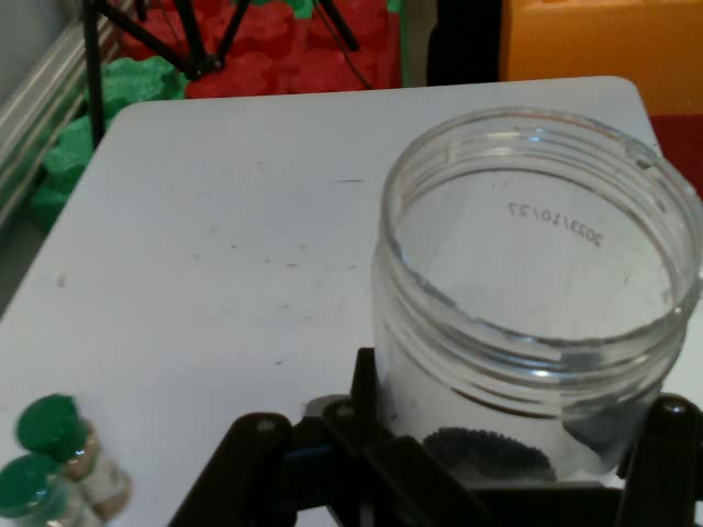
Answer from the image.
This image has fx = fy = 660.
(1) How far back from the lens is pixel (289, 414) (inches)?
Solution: about 19.1 inches
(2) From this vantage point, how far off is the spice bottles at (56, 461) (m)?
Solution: about 0.374 metres
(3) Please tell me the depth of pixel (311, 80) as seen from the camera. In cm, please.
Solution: about 89.2 centimetres
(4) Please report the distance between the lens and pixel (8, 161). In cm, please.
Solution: about 79.7 centimetres
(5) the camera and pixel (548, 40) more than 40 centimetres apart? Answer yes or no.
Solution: yes
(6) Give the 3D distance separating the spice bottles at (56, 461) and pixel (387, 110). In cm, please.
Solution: about 50.9 centimetres
